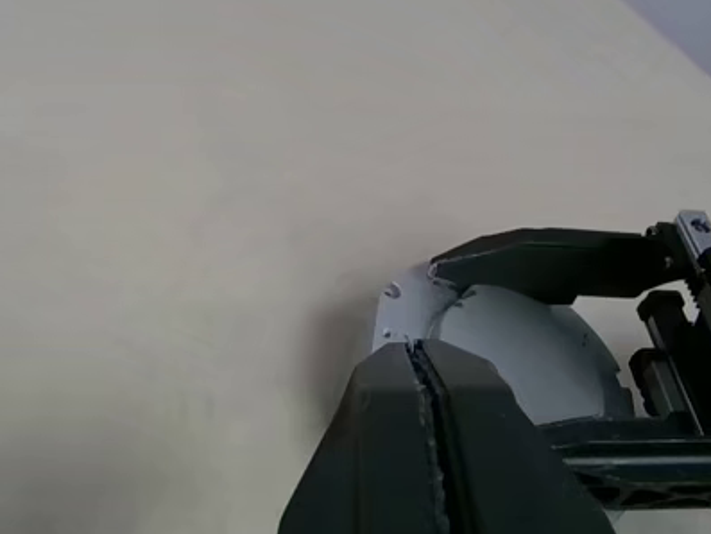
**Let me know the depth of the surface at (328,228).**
27.0 cm

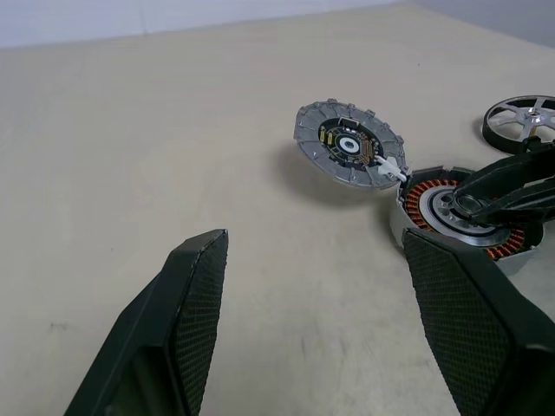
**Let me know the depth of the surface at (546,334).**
5.7 cm

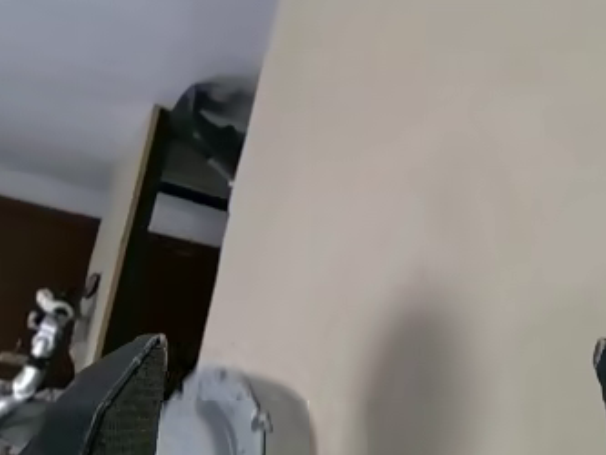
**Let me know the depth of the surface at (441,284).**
29.7 cm

